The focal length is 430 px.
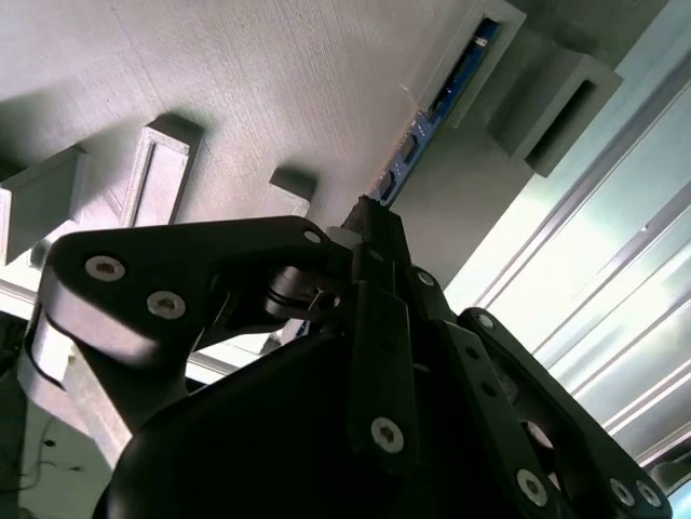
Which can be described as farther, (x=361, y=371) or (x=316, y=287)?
(x=316, y=287)

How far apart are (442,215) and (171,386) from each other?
5.09 inches

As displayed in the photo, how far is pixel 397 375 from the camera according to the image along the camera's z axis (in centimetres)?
7.8

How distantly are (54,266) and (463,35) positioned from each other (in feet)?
0.379

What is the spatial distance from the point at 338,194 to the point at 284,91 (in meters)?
0.043

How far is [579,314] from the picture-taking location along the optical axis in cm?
20.8

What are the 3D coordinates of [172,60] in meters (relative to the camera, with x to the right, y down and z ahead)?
(-0.059, -0.068, 0.147)

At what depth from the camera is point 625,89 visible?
6.02 inches

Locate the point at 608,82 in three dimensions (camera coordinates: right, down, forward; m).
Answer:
(0.077, -0.050, 0.123)

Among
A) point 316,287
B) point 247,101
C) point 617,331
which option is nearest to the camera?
point 316,287

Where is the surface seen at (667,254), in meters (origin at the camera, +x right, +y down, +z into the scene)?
(0.144, -0.001, 0.188)

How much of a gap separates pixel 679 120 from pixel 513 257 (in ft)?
0.259

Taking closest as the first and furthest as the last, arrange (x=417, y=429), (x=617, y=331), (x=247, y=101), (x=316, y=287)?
(x=417, y=429), (x=316, y=287), (x=247, y=101), (x=617, y=331)

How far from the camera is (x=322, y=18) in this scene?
5.45 inches

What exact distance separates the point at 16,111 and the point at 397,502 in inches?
7.33

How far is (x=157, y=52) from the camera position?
0.478ft

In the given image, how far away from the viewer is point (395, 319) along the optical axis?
0.309ft

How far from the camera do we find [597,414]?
245 mm

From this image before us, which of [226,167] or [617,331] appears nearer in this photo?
[226,167]

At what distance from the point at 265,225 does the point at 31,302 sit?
0.178 meters

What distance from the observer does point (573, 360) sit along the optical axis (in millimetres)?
225

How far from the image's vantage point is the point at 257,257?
9.8cm

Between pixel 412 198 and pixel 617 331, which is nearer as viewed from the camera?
pixel 412 198
